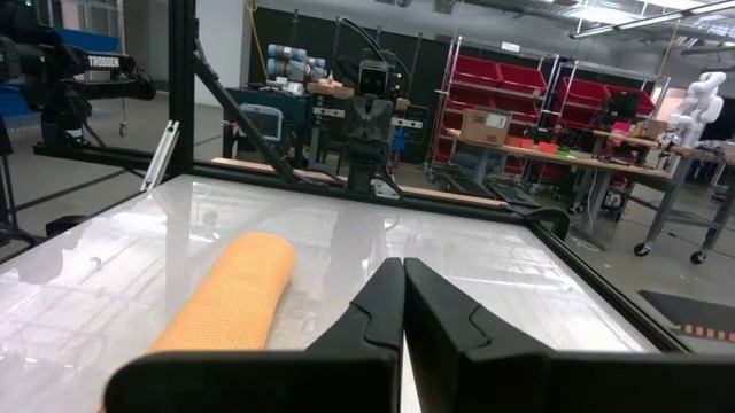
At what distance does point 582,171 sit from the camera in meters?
3.69

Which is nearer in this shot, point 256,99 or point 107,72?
point 107,72

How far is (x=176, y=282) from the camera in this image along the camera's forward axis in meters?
0.40

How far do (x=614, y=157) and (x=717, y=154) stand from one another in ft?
2.29

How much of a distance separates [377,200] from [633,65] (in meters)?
5.17

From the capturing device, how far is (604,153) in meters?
3.45

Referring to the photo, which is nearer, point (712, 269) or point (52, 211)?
point (52, 211)

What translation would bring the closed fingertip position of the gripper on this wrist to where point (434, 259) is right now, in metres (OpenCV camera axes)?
(0.086, 0.058, 0.444)

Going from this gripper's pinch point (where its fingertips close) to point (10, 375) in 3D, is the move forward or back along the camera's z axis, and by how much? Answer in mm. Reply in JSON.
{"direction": "forward", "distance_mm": 152}

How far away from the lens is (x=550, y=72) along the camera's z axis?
435.9 centimetres

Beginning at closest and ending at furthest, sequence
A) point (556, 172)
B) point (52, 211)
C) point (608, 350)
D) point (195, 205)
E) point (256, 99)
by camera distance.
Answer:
1. point (608, 350)
2. point (195, 205)
3. point (52, 211)
4. point (256, 99)
5. point (556, 172)

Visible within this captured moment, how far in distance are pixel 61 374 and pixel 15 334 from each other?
0.219ft

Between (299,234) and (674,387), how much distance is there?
21.34 inches

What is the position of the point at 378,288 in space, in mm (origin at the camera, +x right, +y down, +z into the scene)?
(2, 18, 83)

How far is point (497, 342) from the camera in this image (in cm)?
6.1

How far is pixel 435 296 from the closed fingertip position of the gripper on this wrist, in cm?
3.0

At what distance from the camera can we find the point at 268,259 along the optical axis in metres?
0.38

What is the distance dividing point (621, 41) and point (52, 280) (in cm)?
563.7

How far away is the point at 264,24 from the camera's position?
4.37 metres

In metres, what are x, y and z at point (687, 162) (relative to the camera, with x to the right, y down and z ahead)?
(2.559, -0.372, 2.967)

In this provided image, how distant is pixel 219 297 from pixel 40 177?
3.19 metres

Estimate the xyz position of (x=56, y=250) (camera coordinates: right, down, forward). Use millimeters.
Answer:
(-350, 47, 412)

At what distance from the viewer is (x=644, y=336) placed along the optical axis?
0.44 metres

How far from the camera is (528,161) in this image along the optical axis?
3.70 meters

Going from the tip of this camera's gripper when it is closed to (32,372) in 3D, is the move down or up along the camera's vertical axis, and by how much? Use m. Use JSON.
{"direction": "down", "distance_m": 0.100}

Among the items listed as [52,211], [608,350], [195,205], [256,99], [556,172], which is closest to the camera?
[608,350]
